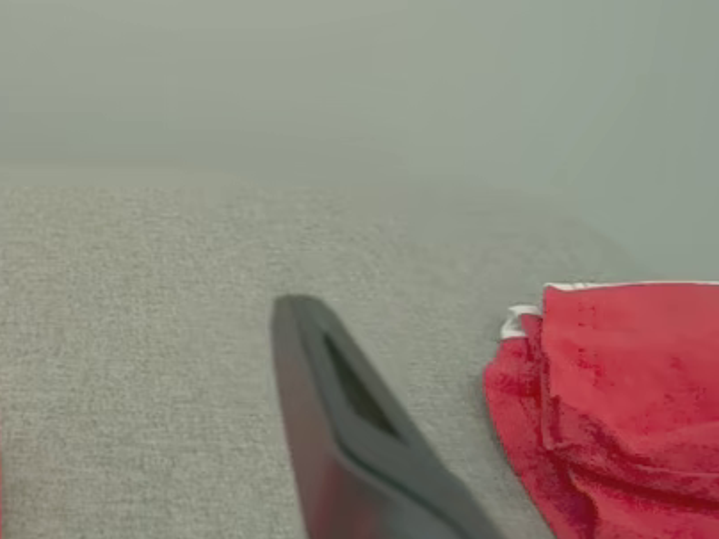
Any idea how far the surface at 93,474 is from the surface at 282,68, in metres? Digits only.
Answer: 0.519
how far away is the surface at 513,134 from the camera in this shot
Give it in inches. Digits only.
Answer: 32.9
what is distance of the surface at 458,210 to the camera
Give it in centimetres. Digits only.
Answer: 50.8
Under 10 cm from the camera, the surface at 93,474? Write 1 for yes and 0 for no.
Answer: 0
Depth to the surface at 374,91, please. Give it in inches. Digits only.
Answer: 30.5
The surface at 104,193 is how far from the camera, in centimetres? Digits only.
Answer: 43.5
